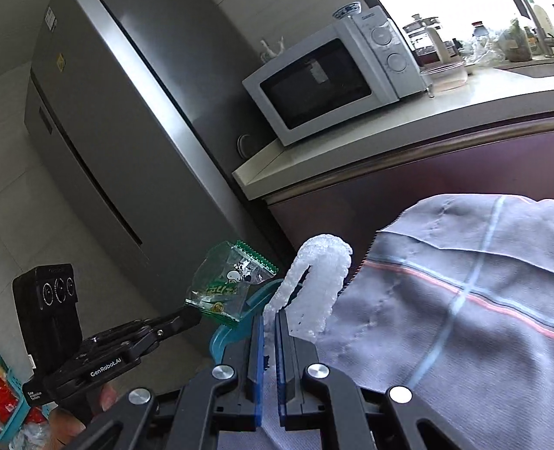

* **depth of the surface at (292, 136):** 29.6 inches
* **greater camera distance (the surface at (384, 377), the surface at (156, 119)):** the surface at (156, 119)
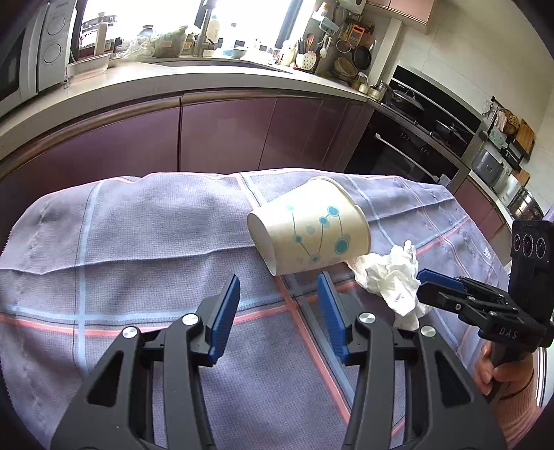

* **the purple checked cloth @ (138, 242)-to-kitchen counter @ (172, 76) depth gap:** 6.3 inches
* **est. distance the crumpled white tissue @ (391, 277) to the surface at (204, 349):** 6.2 inches
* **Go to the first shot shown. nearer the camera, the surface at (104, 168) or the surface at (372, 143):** the surface at (372, 143)
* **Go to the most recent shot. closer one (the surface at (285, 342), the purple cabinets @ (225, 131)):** the surface at (285, 342)
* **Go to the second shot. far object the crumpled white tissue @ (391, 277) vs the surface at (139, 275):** the crumpled white tissue @ (391, 277)
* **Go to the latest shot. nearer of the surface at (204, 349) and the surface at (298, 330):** the surface at (204, 349)
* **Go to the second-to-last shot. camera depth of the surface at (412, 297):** 8.3 inches
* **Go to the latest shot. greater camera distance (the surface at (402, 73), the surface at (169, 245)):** the surface at (402, 73)
